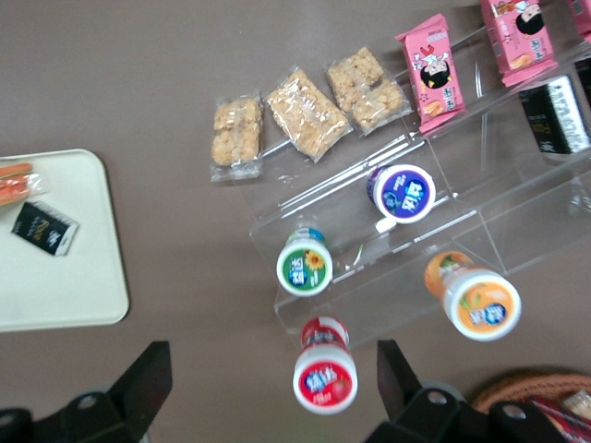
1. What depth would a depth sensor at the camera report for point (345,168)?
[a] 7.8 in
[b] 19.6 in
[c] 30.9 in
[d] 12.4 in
b
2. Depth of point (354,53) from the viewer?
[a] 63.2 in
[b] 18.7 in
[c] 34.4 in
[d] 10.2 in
b
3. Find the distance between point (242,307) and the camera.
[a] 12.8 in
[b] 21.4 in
b
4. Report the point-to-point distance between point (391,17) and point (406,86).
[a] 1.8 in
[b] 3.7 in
b
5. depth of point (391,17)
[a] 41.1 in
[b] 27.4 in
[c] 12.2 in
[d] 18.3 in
d
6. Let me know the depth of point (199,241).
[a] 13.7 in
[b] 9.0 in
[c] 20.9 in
c
